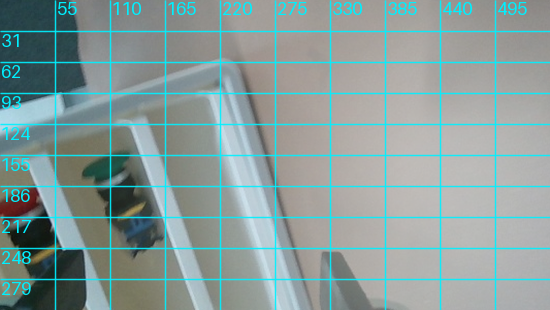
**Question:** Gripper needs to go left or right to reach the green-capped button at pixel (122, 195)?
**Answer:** Left, as far as I can tell.

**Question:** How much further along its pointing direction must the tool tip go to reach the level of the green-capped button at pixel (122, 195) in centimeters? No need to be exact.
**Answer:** About 15 centimetres along the axis.

